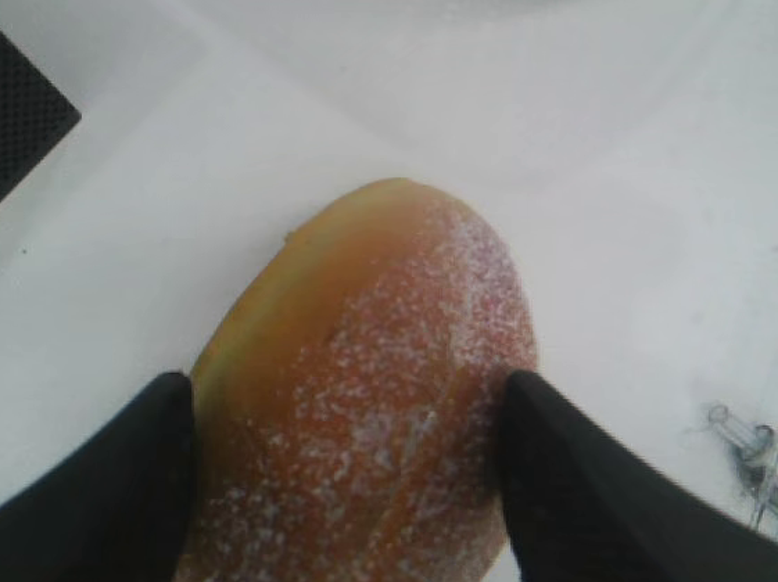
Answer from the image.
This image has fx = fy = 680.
Q1. For this image, determine the depth of the bread at x=375, y=376. Tell me briefly.
A1. Depth: 0.108 m.

Q2. Where is the bread at x=375, y=376 left-right relative to the gripper fingers, and how far? Tell me briefly.
A2. My estimate is 0.004 m right.

